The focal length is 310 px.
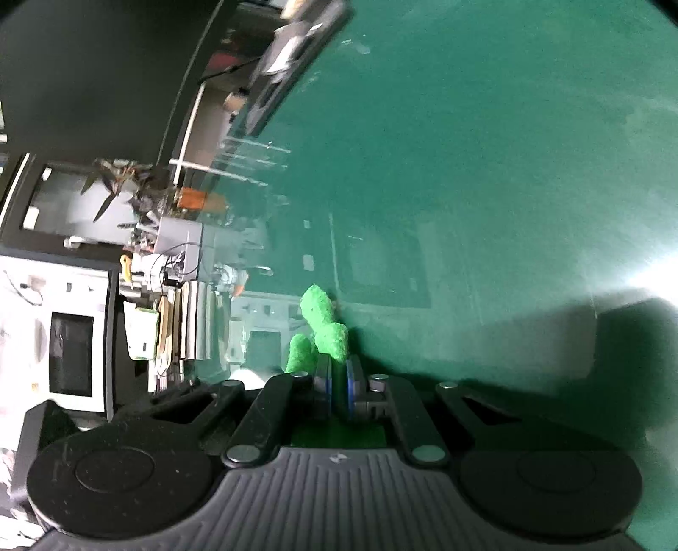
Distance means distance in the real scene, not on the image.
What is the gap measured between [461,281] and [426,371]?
4.2 cm

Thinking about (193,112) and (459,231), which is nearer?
(459,231)

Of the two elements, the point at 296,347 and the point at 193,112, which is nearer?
the point at 296,347

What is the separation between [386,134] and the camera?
169mm

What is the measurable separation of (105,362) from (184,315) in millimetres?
536

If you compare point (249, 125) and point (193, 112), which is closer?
point (249, 125)

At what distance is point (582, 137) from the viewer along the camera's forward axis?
78 millimetres

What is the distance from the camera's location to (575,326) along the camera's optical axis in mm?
81

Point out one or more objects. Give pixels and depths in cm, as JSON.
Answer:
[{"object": "cloth", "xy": [326, 321], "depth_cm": 16.9}]

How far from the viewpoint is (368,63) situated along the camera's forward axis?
19.1 cm

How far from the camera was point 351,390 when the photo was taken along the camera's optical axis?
100mm

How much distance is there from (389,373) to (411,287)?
44 millimetres

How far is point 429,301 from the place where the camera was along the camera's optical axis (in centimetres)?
13.5

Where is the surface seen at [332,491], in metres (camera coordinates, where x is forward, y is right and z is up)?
(0.044, 0.000, -0.034)

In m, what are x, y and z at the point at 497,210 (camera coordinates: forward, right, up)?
(0.110, 0.064, 0.031)

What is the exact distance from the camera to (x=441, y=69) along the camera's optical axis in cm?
13.6

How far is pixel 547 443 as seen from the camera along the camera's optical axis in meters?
0.05

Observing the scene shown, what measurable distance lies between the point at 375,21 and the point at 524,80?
16.8 cm
